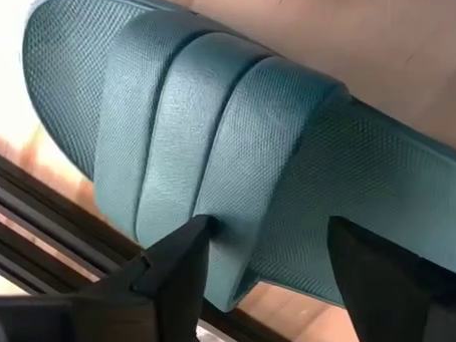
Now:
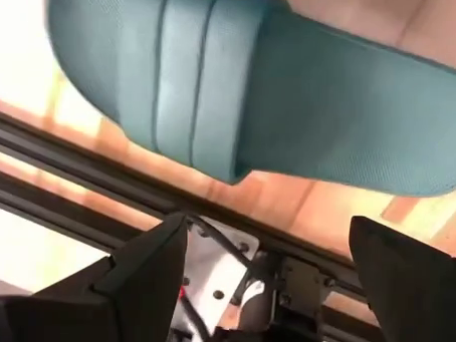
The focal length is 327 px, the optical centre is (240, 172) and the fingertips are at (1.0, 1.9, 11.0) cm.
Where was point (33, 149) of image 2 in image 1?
[3, 196]
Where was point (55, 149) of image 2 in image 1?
[27, 200]
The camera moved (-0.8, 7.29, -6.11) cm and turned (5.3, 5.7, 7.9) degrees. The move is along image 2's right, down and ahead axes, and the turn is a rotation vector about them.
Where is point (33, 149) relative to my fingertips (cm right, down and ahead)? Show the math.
Match in image 1: (3, 196)
Lens distortion: small
With the camera's turn undone = (3, 196) rotated by (-5.3, -5.7, -7.9) degrees = (-47, 268)
Disparity in y = 268 - 149 = 119 px
Pixels from centre = 268 - 172 = 96 px
Depth = (focal length * move down - pixels from centre * move ahead) / disparity = (327 * 7.29 - 96 * (-6.11)) / 119 = (2383.83 - (-586.56)) / 119 = 2970.39 / 119 = 25.0 cm
Right of the camera ≈ -16.0 cm
Down from the camera ≈ -1.7 cm
Offset = (right, down, depth) - fingertips = (-16.0, -1.7, 25.0) - (1.0, 1.9, 11.0) = (-17.0, -3.6, 14.0) cm
If I closed now, would that point be between the fingertips? no
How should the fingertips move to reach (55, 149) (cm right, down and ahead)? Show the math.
Match in image 1: (27, 200)
Lens distortion: small
With the camera's turn undone = (27, 200) rotated by (-5.3, -5.7, -7.9) degrees = (-18, 268)
Disparity in y = 268 - 149 = 119 px
Pixels from centre = 268 - 172 = 96 px
Depth = (focal length * move down - pixels from centre * move ahead) / disparity = (327 * 7.29 - 96 * (-6.11)) / 119 = (2383.83 - (-586.56)) / 119 = 2970.39 / 119 = 25.0 cm
Right of the camera = (x - centre x) * depth / focal length = (55 - 240) * 25.0 / 327 = -14.1 cm
Down from the camera = (y - centre y) * depth / focal length = (149 - 172) * 25.0 / 327 = -1.8 cm
Offset = (right, down, depth) - fingertips = (-14.1, -1.8, 25.0) - (1.0, 1.9, 11.0) = (-15.1, -3.7, 14.0) cm
If I closed now, would that point be between the fingertips? no
